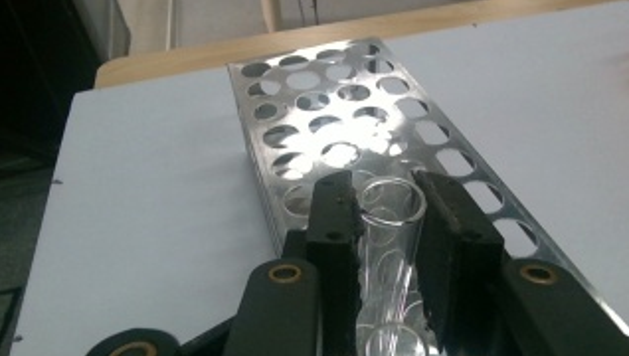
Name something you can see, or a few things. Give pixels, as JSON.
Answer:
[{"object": "clear tube", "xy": [390, 252]}]

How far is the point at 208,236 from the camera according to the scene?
10.59 inches

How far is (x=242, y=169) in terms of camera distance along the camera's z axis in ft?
1.025

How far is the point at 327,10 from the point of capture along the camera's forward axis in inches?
81.45

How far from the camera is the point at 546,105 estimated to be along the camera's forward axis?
1.134 feet

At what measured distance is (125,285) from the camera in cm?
24.7

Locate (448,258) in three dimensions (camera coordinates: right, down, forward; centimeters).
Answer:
(2.6, 1.5, 8.0)

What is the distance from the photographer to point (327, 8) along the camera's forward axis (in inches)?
81.97

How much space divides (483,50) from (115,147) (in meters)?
0.343

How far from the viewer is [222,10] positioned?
221.9cm

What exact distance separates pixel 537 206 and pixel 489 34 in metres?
0.243

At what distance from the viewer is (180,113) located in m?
0.369

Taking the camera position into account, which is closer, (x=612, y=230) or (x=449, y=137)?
(x=449, y=137)

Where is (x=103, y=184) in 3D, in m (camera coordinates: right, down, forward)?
(-0.148, 0.005, 0.311)

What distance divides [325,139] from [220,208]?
0.107 metres

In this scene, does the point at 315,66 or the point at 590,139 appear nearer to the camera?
the point at 315,66

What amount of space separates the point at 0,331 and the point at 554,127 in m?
1.165

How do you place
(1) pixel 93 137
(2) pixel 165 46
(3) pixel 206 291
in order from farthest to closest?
(2) pixel 165 46, (1) pixel 93 137, (3) pixel 206 291
